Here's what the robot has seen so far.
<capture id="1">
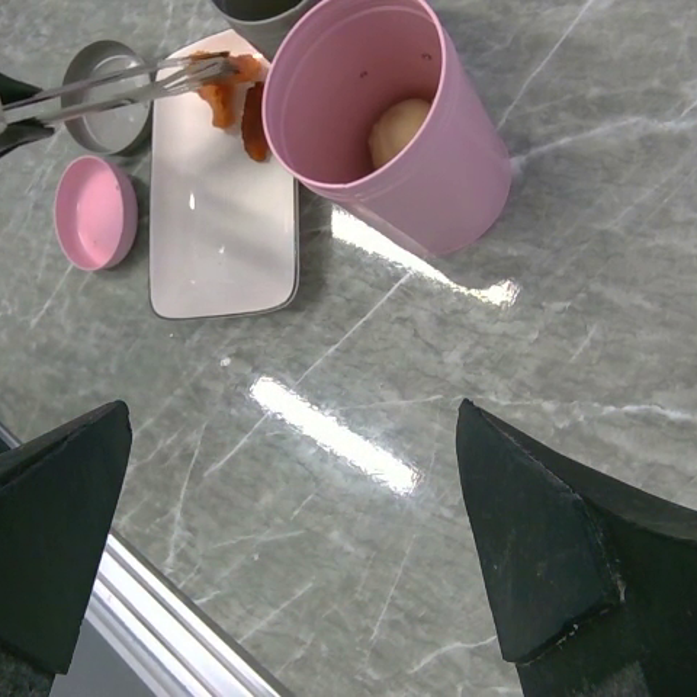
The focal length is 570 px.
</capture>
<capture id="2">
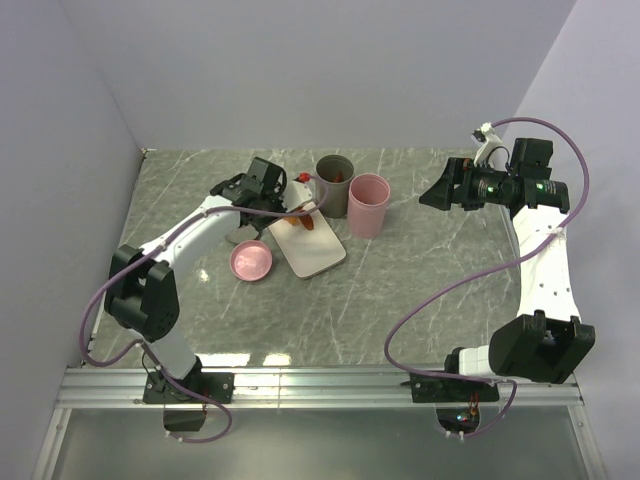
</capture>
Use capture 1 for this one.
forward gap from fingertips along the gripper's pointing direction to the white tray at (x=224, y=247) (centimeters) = 30.7
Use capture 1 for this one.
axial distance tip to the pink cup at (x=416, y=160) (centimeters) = 16.8
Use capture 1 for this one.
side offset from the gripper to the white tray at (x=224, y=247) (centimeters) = left: 7.3
